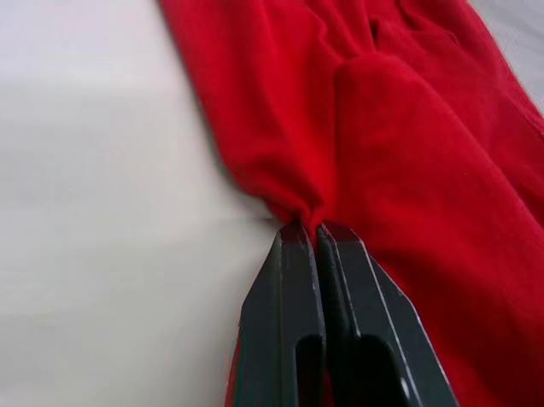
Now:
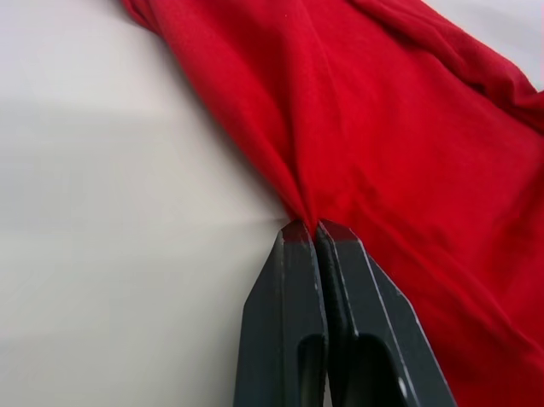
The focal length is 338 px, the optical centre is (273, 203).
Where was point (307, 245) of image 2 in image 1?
on the gripper
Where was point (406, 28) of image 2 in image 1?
out of view
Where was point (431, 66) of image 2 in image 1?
out of view
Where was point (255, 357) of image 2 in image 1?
on the gripper
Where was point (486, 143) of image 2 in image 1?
out of view
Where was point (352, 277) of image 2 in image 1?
on the gripper
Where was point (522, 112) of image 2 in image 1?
out of view
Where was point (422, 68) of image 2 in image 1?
out of view
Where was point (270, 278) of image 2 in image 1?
on the gripper
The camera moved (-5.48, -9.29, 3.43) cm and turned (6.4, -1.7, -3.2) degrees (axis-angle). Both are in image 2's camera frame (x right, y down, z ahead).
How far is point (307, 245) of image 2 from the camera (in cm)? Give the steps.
Same point in image 1: it moves with the camera, so can't triangulate
Depth by eye ≈ 7.3 cm
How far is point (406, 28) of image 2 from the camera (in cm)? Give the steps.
Same point in image 1: out of view, so can't triangulate
Depth by eye ≈ 16.1 cm
